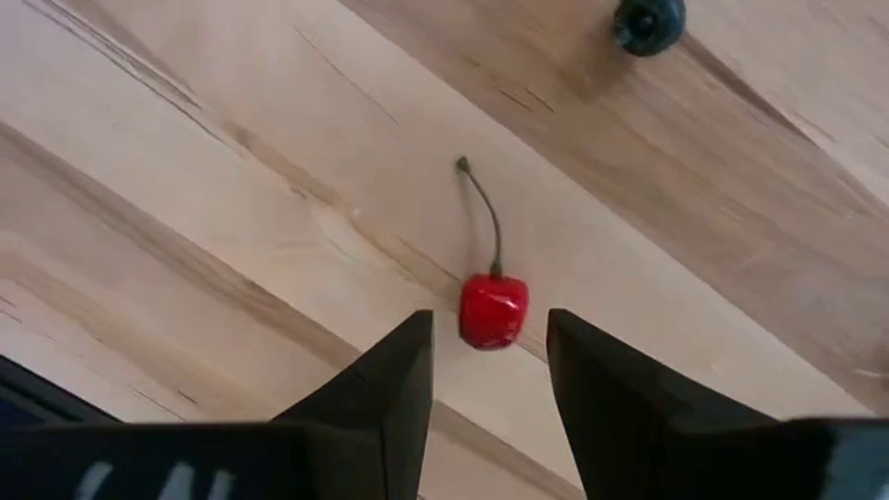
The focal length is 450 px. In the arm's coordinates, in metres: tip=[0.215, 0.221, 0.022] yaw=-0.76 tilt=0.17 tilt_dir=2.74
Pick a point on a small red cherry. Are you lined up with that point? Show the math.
Small red cherry: at (495, 292)
Where the gripper would land: (502, 286)
Offset right in the picture: about -0.003 m
Offset up in the picture: about -0.001 m
Picture right, in the arm's axes = (cos(yaw), sin(yaw)) = (cos(-0.76), sin(-0.76)) = (0.725, -0.689)
Picture up, in the arm's axes = (-sin(yaw), cos(yaw)) = (0.689, 0.725)
Move = offset right * picture right + offset up * picture up = -0.003 * (0.725, -0.689) + (-0.001) * (0.689, 0.725) = (-0.003, 0.001) m
Goal = tip + move = (0.215, 0.221) + (-0.003, 0.001) = (0.212, 0.222) m
Distance to move = sqrt((-0.003)^2 + 0.001^2) = 0.003 m
Lined up (within 0.02 m)? 0.003 < 0.02, so yes
